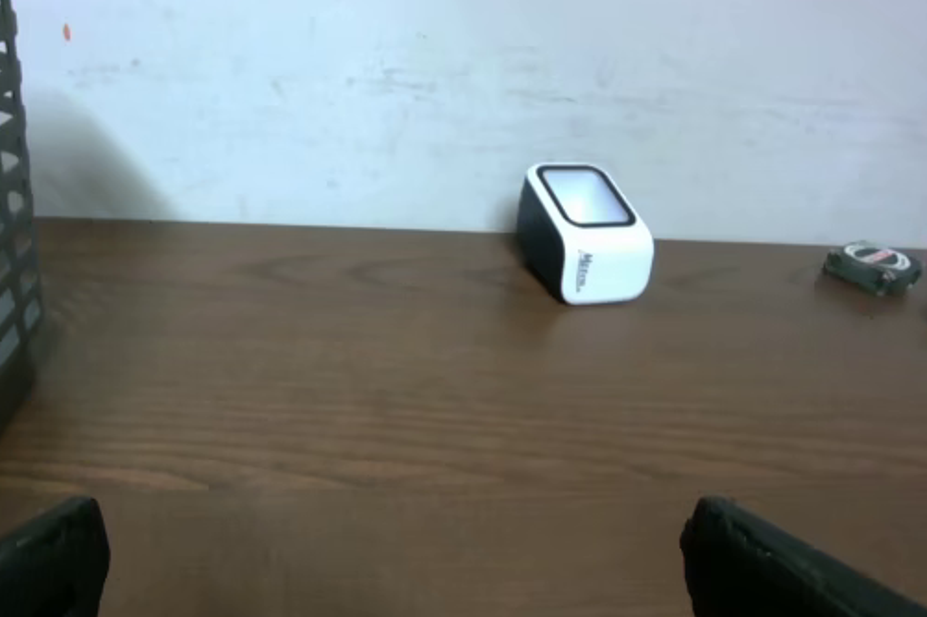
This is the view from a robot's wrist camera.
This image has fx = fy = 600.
Operator: The scanner on the left side of the tool? Answer yes or no.
Robot: No.
Operator: With 600 mm more along my pointing direction, would I still be short of the scanner? Answer yes or no.
Robot: No.
